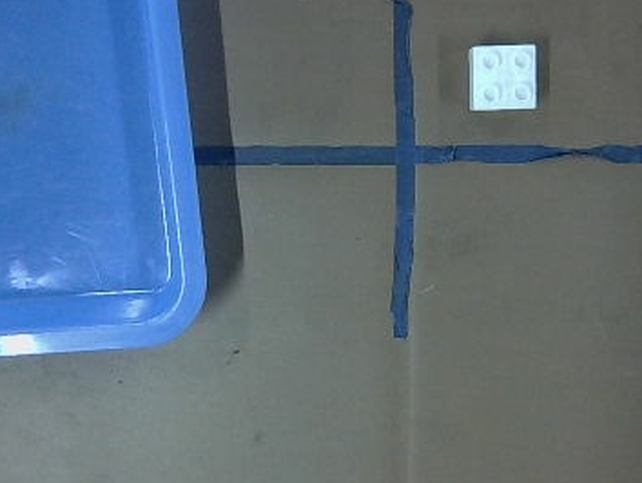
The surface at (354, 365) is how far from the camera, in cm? Somewhere near 46.9cm.
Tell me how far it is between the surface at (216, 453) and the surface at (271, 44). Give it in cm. That's roughly 22.9cm.
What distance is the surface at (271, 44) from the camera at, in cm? Maybe 44.1cm.
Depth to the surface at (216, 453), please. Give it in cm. The surface at (216, 453) sits about 48.4cm away.
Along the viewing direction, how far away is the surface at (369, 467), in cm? 47.9cm, roughly.
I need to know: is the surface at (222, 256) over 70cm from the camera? No
